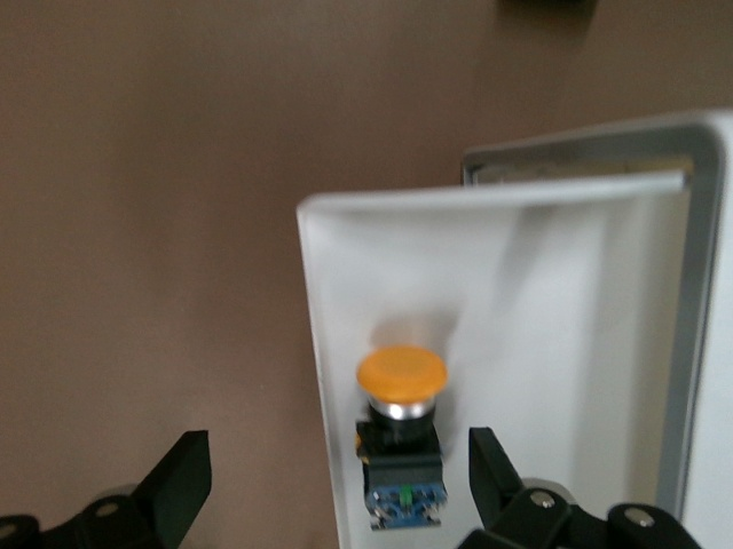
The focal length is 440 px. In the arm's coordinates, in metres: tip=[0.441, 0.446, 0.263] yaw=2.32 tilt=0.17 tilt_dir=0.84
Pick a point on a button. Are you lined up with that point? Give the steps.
Button: at (402, 375)
Going straight down, the gripper lands at: (343, 382)
Gap right in the picture: about 0.025 m
Gap up in the picture: about 0.012 m
Picture right, in the arm's axes = (cos(yaw), sin(yaw)) = (cos(2.32), sin(2.32)) = (-0.681, 0.732)
Picture up, in the arm's axes = (-sin(yaw), cos(yaw)) = (-0.732, -0.681)
Move = gap right * picture right + gap up * picture up = 0.025 * (-0.681, 0.732) + 0.012 * (-0.732, -0.681) = (-0.026, 0.010) m
New position = tip + move = (0.441, 0.446) + (-0.026, 0.010) = (0.415, 0.456) m
Length of the move = sqrt((-0.026)^2 + 0.010^2) = 0.028 m
Lined up (within 0.02 m)? 0.028 >= 0.02, so no
